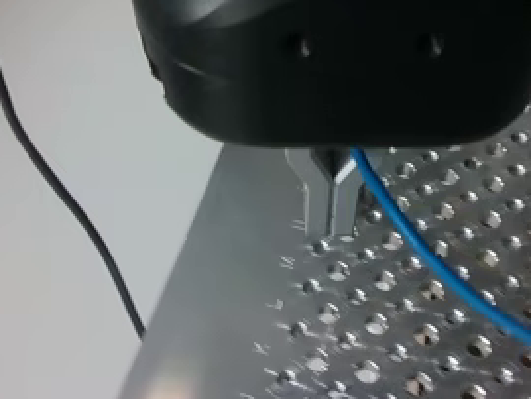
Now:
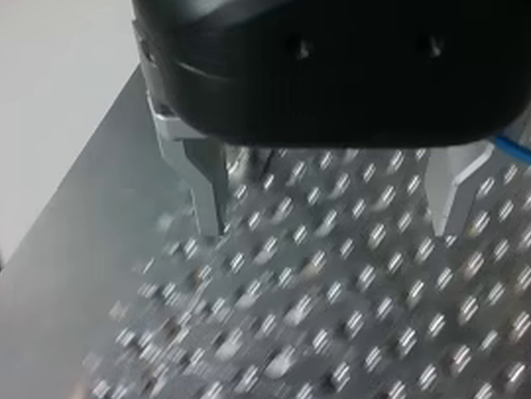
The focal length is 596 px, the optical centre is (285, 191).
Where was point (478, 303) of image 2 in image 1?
out of view
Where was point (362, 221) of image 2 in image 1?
[452, 225]
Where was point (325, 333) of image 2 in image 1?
[437, 331]
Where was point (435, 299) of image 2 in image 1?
out of view
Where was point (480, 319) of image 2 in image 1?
out of view
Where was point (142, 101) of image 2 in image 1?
hidden
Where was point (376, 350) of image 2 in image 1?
[486, 342]
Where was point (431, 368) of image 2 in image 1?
out of view
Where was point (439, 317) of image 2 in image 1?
out of view
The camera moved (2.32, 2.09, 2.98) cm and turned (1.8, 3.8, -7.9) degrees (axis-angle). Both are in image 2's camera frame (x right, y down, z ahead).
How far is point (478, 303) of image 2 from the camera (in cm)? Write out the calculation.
Same point in image 1: out of view, so can't triangulate
Depth by eye ≈ 23.2 cm
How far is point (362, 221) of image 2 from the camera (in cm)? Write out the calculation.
Same point in image 1: (452, 225)
Lens distortion: small
Without the rotation = (452, 225) rotated by (-1.8, -3.8, 7.9) degrees = (403, 263)
Shift in y = 263 − 221 = 42 px
Pixels from centre = 263 − 191 = 72 px
Depth = (focal length × move down − pixels from centre × move ahead) / shift = (596 × 2.09 − 72 × 2.98) / 42 = (1245.64 − 214.56) / 42 = 1031.08 / 42 = 24.5 cm
